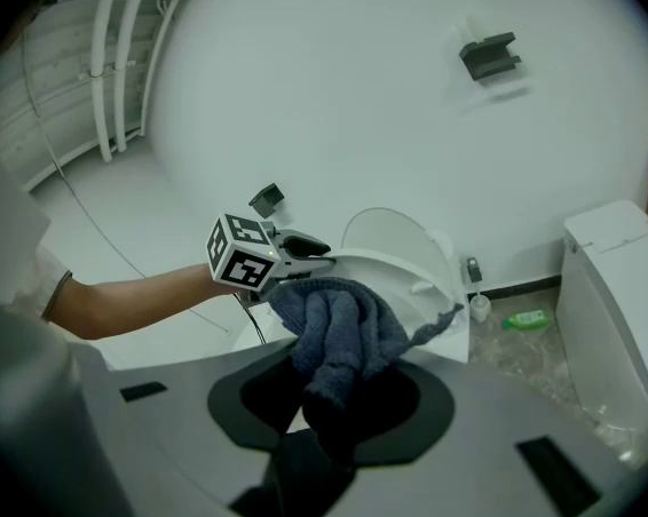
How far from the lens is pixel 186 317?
4.325 ft

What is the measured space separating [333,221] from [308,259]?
64.0 cm

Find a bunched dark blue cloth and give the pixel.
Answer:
[339, 332]

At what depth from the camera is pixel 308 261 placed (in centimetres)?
27.7

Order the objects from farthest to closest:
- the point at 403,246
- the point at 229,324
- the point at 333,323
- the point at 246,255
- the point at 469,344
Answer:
1. the point at 229,324
2. the point at 469,344
3. the point at 403,246
4. the point at 246,255
5. the point at 333,323

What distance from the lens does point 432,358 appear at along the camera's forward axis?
7.0cm

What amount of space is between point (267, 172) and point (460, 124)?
893 millimetres

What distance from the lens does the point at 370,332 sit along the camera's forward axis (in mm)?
89

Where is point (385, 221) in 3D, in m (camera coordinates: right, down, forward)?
(0.165, -0.101, 0.444)

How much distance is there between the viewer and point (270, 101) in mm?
592

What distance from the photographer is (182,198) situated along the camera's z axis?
1442mm

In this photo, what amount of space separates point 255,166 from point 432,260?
3.134 ft

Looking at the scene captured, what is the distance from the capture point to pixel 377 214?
17.80 inches

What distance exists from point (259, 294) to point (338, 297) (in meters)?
0.217

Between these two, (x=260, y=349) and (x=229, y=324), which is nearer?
(x=260, y=349)

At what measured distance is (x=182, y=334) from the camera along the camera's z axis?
1259mm

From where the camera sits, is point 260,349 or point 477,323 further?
point 477,323

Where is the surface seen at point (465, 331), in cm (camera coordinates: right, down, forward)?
(44.2, 23.3, 42.7)
